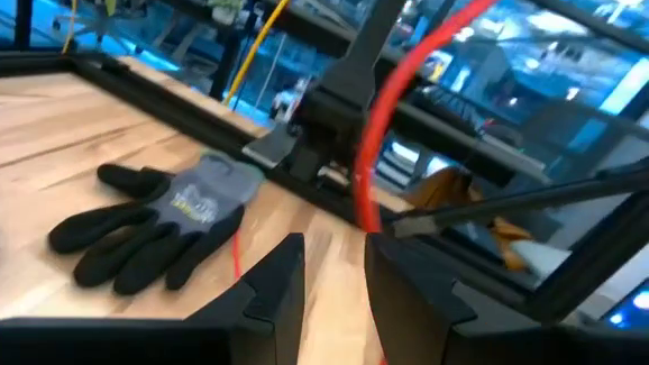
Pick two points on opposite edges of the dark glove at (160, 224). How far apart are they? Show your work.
Physical size ≈ 16.5 cm
Opposite edges: (48, 236), (241, 216)
Apparent size = sqrt((241 - 48)^2 + (236 - 216)^2) = 194 px
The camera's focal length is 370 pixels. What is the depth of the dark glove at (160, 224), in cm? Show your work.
Distance = focal length * physical size / apparent size = 370 * 16.5 / 194 = 31.5 cm
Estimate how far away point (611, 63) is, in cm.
271.3
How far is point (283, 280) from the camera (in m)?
0.074
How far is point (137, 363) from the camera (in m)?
0.036
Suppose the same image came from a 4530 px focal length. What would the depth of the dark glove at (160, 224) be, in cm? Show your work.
Distance = focal length * physical size / apparent size = 4530 * 16.5 / 194 = 385.3 cm
